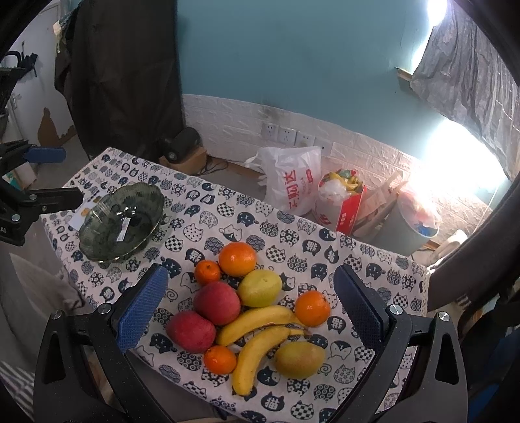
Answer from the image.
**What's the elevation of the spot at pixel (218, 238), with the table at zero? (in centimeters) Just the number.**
0.0

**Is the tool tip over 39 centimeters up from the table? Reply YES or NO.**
NO

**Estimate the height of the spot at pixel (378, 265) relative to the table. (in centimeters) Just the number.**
3.2

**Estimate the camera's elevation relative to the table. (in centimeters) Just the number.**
35.6

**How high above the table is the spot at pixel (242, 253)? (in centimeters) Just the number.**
4.4

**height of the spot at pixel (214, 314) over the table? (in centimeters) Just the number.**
5.2

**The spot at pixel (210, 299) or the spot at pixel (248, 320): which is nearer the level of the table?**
spot at pixel (248, 320)

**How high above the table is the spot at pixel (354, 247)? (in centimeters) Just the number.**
2.7

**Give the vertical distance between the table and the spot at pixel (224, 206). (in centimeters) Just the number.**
0.0

